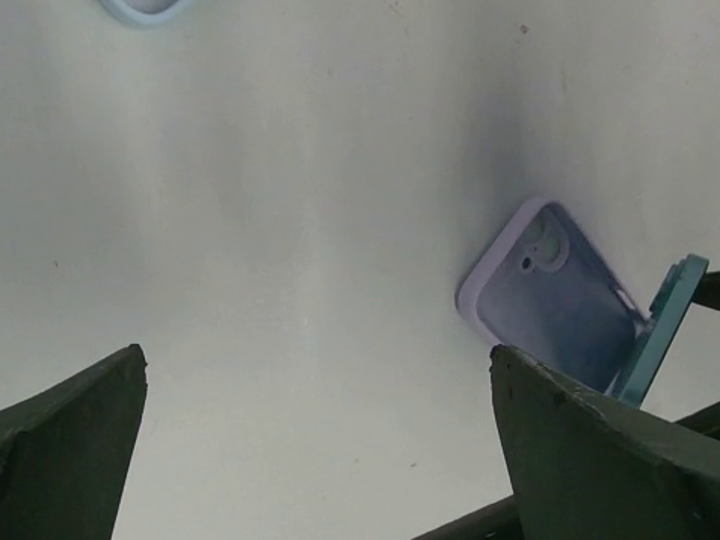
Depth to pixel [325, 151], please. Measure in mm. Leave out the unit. 240
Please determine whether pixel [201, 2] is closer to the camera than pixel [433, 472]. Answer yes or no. Yes.
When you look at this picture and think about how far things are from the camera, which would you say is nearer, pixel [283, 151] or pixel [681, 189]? pixel [283, 151]
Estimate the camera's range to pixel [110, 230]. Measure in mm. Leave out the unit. 203
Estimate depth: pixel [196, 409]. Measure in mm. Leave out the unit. 231
